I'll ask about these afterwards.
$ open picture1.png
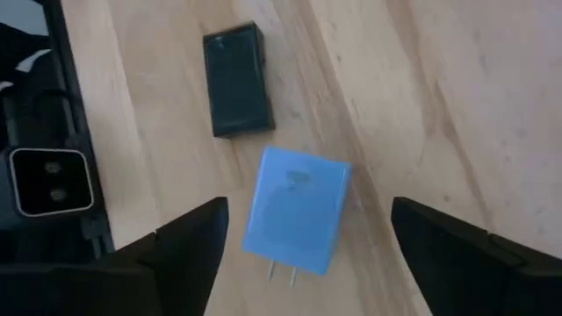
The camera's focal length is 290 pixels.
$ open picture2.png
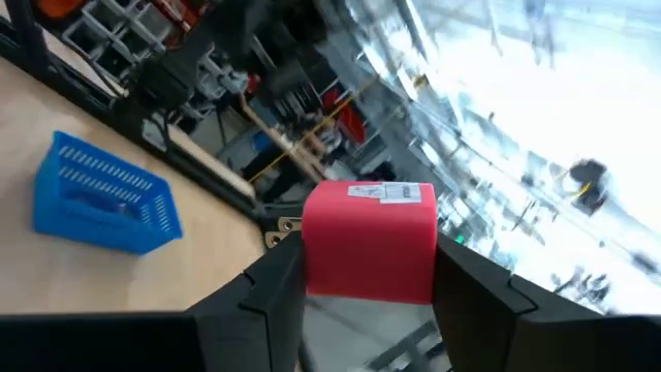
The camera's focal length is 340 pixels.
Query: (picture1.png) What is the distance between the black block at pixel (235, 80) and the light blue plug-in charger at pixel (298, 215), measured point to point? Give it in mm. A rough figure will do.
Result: A string stretched from the black block at pixel (235, 80) to the light blue plug-in charger at pixel (298, 215) would measure 82 mm.
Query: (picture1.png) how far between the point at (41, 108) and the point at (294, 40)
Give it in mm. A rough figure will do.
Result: Between the point at (41, 108) and the point at (294, 40), the distance is 188 mm.
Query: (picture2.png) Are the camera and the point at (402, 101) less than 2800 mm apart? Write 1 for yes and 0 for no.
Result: 0
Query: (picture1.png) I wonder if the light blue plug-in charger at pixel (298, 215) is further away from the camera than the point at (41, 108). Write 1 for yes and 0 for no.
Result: 0
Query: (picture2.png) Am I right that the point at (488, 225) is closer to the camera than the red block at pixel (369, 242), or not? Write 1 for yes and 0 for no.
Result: 0
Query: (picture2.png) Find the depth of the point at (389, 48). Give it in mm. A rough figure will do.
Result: The point at (389, 48) has a depth from the camera of 4165 mm.
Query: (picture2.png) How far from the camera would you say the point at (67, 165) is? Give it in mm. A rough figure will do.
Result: The camera sees the point at (67, 165) at a depth of 389 mm.
